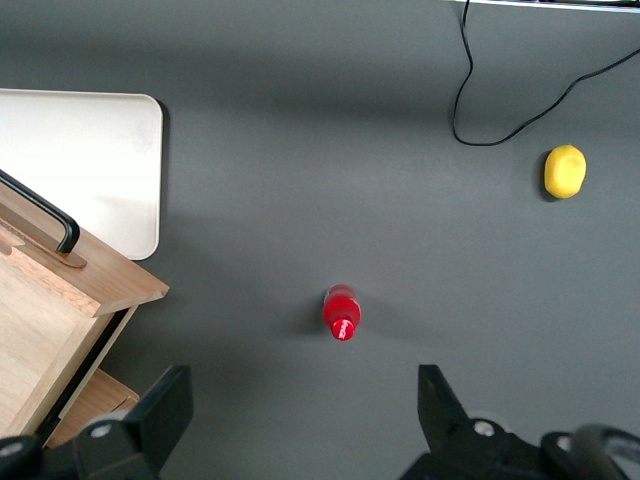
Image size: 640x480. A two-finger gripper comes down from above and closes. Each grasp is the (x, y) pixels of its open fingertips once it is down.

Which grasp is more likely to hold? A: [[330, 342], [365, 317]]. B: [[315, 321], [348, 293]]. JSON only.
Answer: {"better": "A", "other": "slips"}

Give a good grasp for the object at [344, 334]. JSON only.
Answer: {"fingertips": [[321, 322], [364, 315]]}

